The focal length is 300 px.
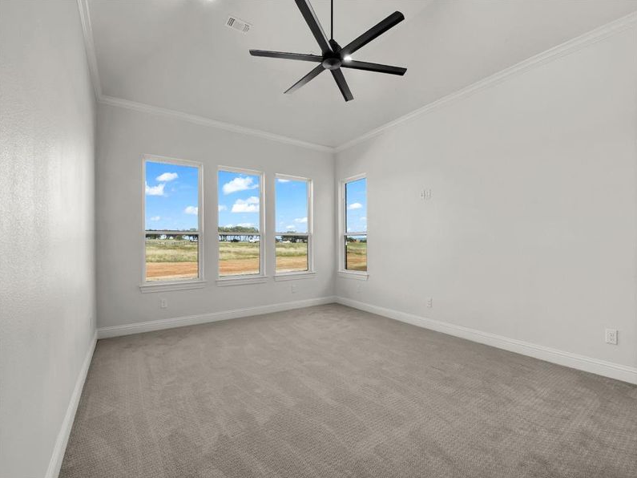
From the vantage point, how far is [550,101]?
3.02m

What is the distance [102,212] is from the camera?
3.79 metres

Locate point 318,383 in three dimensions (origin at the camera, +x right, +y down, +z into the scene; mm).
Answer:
(0, 1235, 2602)

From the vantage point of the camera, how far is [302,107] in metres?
4.50

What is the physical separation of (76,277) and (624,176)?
4.51 metres

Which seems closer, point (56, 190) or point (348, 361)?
point (56, 190)

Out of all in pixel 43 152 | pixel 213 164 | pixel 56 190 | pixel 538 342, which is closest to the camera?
pixel 43 152

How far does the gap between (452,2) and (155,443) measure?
166 inches

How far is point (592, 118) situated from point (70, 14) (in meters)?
4.27

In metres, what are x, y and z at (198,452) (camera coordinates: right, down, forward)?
(-0.70, 1.24, 1.76)

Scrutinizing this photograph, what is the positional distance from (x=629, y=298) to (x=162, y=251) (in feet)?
16.8

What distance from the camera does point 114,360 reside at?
3.09 m

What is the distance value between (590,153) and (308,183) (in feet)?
13.0

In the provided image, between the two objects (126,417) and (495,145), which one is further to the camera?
(495,145)

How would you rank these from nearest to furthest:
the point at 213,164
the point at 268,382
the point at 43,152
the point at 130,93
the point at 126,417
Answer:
the point at 43,152
the point at 126,417
the point at 268,382
the point at 130,93
the point at 213,164

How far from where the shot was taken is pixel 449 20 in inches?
118

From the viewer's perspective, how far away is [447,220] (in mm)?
3954

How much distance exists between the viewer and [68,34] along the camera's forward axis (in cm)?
202

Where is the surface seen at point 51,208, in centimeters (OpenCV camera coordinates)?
(-138, -16, 157)

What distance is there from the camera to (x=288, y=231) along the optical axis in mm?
5460

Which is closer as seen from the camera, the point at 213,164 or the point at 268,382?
the point at 268,382

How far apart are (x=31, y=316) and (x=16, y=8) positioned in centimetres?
113

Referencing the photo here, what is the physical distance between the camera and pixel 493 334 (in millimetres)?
3466
